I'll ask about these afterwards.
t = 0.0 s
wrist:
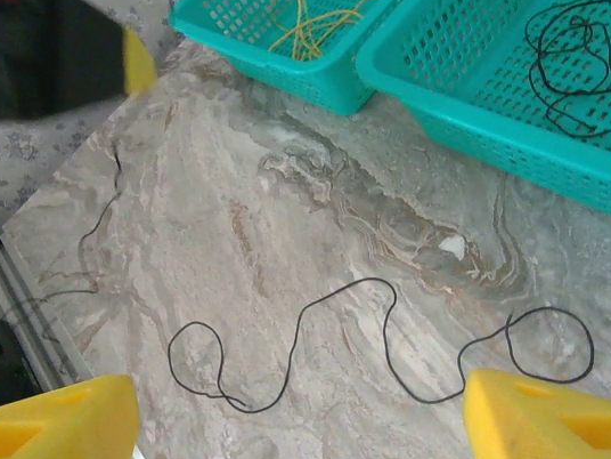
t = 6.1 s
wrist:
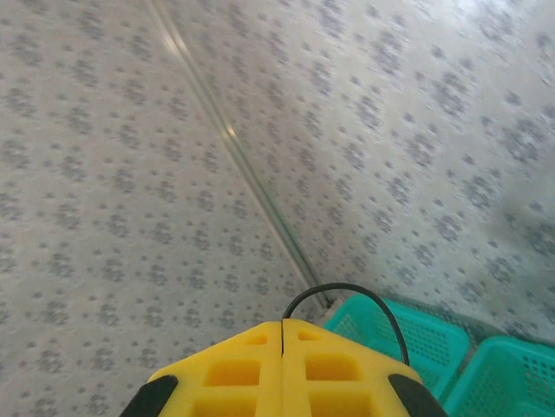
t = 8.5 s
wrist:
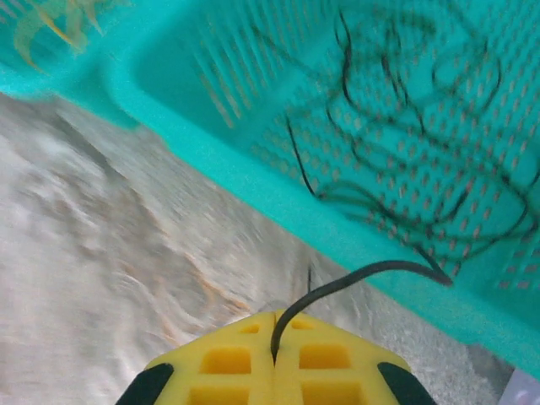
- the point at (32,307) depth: 23 centimetres
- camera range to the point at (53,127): 29 centimetres
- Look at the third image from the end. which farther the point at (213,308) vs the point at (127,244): The point at (127,244)
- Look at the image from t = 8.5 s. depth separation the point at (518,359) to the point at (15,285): 12 centimetres
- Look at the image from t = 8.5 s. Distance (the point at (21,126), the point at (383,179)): 31 centimetres
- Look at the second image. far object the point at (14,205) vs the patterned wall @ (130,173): The patterned wall @ (130,173)
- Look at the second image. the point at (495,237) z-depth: 44 centimetres
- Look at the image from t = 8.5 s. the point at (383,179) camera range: 23 centimetres
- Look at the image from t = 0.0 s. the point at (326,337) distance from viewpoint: 36 centimetres
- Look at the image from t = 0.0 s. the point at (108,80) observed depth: 22 centimetres
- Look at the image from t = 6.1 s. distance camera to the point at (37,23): 56 centimetres
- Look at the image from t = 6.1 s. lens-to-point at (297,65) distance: 50 centimetres
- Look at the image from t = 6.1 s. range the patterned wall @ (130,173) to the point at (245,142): 25 centimetres
